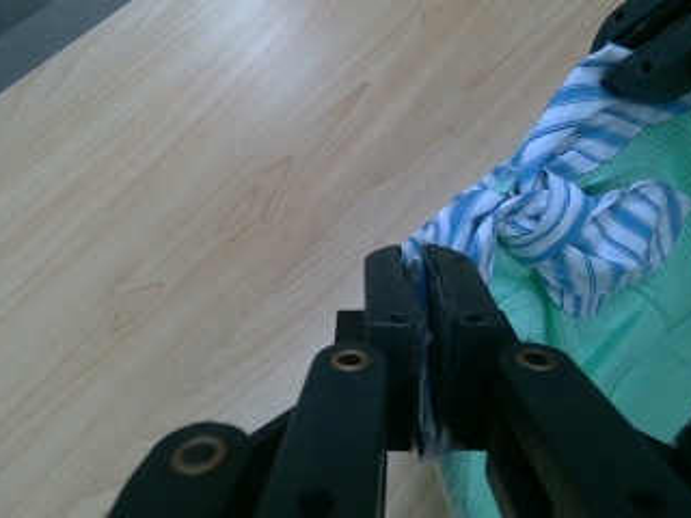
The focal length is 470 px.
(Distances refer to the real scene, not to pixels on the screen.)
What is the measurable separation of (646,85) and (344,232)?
0.498 feet

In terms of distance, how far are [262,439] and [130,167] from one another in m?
0.248

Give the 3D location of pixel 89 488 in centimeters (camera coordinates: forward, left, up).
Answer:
(20.4, 11.0, -9.9)

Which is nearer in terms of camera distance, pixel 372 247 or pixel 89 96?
pixel 372 247

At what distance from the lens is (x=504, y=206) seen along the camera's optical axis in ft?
0.369

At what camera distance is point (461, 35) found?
0.300 m

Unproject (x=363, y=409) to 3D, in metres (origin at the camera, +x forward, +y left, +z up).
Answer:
(0.062, -0.003, -0.020)

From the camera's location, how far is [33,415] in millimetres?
219

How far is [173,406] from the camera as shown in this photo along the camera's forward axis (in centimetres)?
21.6

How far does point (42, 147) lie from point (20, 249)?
0.221 feet

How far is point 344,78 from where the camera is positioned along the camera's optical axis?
0.953ft

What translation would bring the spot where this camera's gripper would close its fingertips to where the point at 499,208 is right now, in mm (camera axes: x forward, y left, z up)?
(1, -23, 19)

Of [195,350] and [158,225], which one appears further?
[158,225]

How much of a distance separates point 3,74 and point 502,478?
1.335 metres

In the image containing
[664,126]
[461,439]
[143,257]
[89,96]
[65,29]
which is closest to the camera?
[461,439]

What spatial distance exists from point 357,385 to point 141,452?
0.182 meters

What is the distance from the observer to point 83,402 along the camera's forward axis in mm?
219

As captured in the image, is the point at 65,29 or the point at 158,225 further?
the point at 65,29

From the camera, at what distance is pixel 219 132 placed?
0.916 feet

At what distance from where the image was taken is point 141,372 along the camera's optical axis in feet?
0.732

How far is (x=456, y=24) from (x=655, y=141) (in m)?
0.202

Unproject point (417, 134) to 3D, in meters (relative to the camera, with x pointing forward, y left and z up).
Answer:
(0.269, -0.042, 0.072)

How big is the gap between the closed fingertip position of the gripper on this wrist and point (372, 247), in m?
0.130

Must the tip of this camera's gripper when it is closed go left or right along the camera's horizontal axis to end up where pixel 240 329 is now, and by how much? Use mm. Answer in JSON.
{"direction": "left", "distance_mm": 65}

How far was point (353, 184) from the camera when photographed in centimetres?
25.8

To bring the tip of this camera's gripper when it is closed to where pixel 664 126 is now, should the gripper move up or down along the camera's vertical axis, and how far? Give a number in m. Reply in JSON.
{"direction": "up", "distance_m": 0.047}

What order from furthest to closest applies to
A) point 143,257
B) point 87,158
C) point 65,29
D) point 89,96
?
point 65,29, point 89,96, point 87,158, point 143,257
